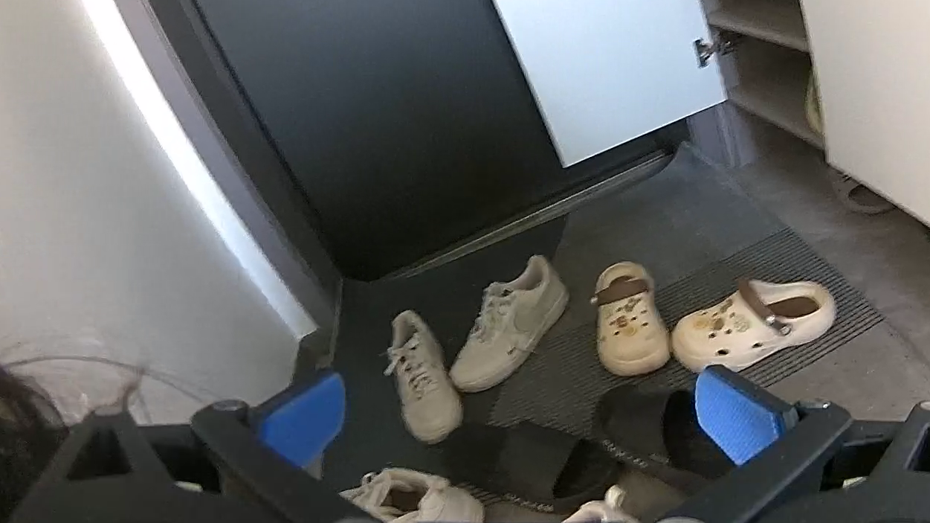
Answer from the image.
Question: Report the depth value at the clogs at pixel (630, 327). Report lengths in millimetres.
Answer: Depth: 822 mm.

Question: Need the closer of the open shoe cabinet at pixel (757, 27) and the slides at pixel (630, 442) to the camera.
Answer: The slides is the nearer one.

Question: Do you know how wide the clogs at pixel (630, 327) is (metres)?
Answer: Something like 0.102 m.

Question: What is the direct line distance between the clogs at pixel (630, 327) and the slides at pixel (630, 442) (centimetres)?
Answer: Estimated: 19.0 cm.

